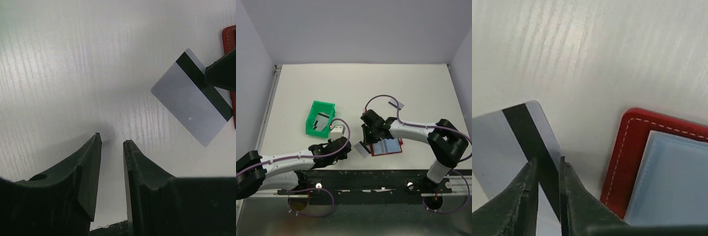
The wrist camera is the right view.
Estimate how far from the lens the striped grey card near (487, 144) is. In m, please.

Roughly 0.16 meters.

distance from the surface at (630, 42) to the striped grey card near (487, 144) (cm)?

I get 9 centimeters.

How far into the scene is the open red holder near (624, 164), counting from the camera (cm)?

Close to 14 centimeters.

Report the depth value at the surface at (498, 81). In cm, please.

The depth is 14 centimeters.

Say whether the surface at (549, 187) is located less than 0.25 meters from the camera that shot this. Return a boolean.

true

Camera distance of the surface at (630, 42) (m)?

The surface at (630, 42) sits about 0.12 meters away.

